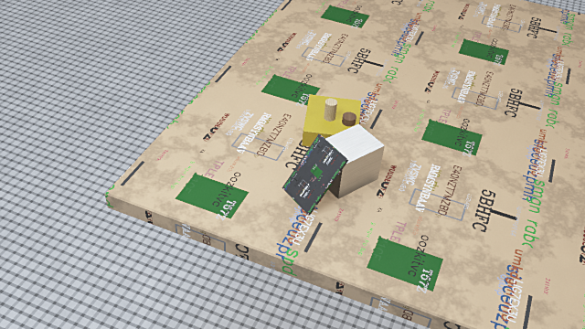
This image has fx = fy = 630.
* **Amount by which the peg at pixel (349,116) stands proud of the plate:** 1 centimetre
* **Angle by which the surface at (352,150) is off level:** 0 deg
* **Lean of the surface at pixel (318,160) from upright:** 39 deg
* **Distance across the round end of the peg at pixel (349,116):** 2 centimetres
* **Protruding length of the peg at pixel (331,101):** 3 centimetres
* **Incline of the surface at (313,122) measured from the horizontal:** 0 deg
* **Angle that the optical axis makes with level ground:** 43 deg
